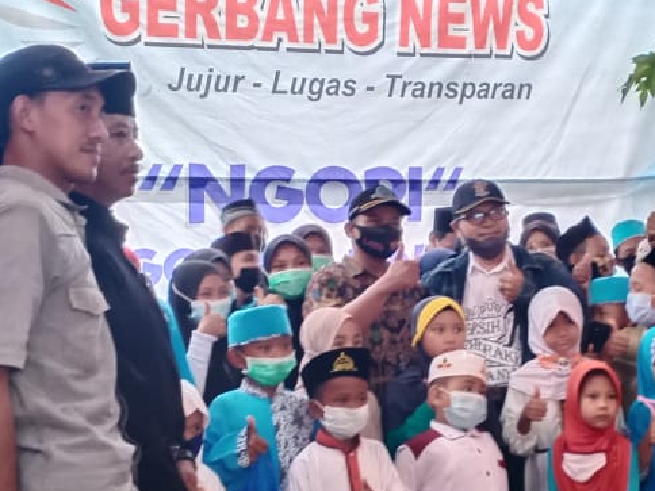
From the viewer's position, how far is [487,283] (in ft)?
13.7

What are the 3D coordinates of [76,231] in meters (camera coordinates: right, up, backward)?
(-0.52, 0.03, -2.47)

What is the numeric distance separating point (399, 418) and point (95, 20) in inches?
144

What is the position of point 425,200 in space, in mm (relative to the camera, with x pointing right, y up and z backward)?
(598, 271, -6884)

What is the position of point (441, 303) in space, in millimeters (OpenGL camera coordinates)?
(388, -197, -3831)

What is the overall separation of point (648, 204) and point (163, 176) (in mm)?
3054

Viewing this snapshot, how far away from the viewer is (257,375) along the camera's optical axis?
3.68 m

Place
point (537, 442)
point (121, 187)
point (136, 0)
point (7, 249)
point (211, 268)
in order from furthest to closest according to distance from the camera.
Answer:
point (136, 0) > point (211, 268) > point (537, 442) > point (121, 187) > point (7, 249)

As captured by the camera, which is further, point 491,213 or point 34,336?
point 491,213

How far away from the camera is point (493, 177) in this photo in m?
6.99

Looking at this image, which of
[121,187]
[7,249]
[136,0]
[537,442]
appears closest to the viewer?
[7,249]

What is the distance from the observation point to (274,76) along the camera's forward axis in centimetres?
675

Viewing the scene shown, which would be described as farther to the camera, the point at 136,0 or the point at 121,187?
the point at 136,0

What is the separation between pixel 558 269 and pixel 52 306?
2.36m

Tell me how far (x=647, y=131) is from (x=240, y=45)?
263 cm

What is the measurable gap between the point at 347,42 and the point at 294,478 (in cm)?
388

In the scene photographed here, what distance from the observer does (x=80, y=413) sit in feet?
7.75

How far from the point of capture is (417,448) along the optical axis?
364 cm

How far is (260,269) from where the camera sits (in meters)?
5.06

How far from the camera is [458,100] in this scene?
6.97 meters

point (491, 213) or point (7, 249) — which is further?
point (491, 213)

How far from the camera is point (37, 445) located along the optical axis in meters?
2.33

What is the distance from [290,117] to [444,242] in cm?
168
